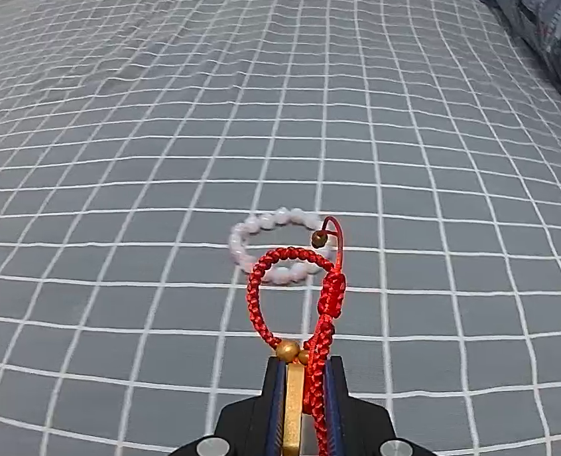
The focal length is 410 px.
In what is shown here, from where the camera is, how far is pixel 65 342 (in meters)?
0.23

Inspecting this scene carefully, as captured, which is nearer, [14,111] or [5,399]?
[5,399]

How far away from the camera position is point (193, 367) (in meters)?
0.22

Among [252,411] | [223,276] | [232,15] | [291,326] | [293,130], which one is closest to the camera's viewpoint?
[252,411]

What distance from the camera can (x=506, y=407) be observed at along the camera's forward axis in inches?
7.68

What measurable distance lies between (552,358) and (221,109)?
392mm

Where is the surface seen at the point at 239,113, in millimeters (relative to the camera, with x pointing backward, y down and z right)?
(-430, -125, -45)

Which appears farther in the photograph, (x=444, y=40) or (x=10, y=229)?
(x=444, y=40)

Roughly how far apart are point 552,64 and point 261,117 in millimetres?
477

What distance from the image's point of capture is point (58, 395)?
204 millimetres

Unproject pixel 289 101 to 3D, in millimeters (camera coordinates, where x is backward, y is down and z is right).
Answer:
(-448, -143, 9)

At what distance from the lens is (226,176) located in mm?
347

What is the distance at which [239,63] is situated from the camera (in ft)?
1.71

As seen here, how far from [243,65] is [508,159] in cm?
34.9

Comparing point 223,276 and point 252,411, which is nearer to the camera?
point 252,411

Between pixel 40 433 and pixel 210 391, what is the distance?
0.11m

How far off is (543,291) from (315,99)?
315mm

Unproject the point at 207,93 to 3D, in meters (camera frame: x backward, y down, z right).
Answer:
(-0.463, -0.161, -0.088)

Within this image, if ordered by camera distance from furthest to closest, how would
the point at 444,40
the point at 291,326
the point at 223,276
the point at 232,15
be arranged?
the point at 232,15, the point at 444,40, the point at 223,276, the point at 291,326

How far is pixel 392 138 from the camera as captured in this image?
1.293ft

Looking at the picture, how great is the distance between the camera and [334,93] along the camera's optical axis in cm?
46.2

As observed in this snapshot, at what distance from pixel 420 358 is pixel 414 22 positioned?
62.2 centimetres

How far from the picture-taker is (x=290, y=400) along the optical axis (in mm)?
105
